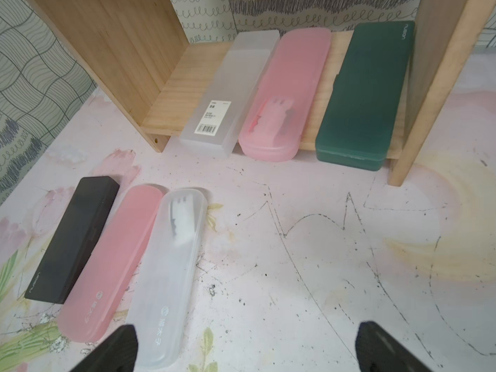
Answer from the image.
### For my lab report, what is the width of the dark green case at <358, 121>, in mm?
about 71 mm

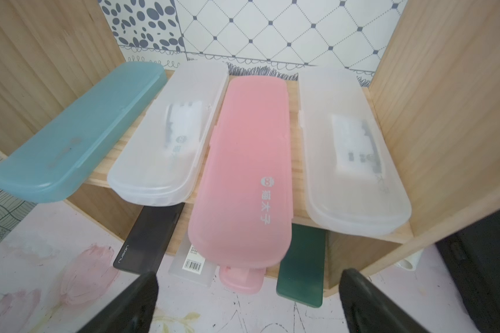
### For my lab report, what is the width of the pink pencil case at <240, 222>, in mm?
about 78 mm

